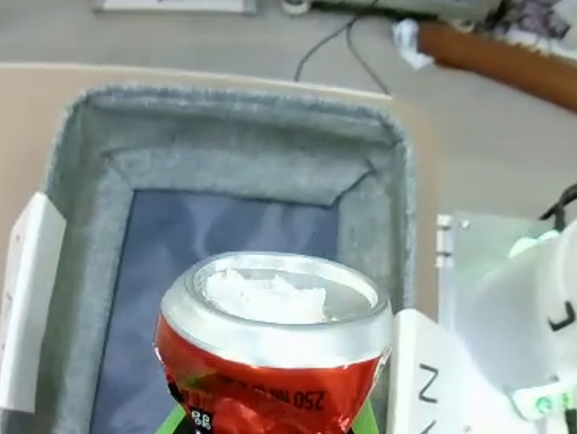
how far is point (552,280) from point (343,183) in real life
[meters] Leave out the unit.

0.178

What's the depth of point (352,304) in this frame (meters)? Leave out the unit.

0.126

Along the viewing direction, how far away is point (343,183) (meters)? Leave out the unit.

0.417

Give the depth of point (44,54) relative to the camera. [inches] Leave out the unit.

59.1

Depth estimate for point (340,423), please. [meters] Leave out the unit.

0.112

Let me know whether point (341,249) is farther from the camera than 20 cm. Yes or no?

Yes

